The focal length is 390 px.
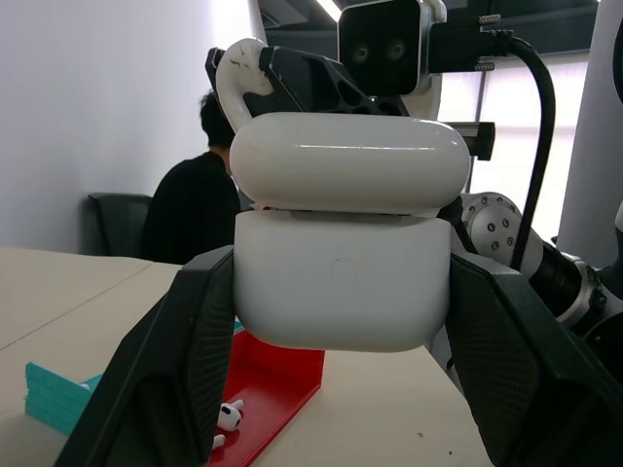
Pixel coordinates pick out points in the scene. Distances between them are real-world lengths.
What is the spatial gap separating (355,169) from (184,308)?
4.2 cm

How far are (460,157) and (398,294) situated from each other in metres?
0.032

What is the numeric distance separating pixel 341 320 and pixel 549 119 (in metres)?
0.145

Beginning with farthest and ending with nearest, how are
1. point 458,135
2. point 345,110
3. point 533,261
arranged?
point 533,261 → point 345,110 → point 458,135

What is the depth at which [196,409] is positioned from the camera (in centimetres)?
6.5

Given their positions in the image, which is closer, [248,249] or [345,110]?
[248,249]

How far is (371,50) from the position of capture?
6.96 inches

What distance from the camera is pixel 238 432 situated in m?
0.271

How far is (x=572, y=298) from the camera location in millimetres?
246

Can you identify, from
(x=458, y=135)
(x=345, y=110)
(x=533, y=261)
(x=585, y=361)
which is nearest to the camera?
(x=585, y=361)

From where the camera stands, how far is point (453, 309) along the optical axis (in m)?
0.088

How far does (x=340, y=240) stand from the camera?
0.084 m

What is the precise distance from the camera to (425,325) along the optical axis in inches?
3.24

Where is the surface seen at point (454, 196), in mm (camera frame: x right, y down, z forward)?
(31, -9, 82)

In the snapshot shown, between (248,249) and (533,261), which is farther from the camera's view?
(533,261)

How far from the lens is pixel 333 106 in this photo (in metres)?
0.137

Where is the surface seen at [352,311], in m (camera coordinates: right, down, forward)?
(0.009, 0.016, 0.083)

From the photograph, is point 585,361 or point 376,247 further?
point 376,247

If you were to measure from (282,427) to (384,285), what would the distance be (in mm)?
248

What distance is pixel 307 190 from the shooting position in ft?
0.262

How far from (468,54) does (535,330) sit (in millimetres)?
142

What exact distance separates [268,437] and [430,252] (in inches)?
9.47

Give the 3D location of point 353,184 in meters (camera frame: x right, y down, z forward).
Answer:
(0.009, -0.010, 0.078)
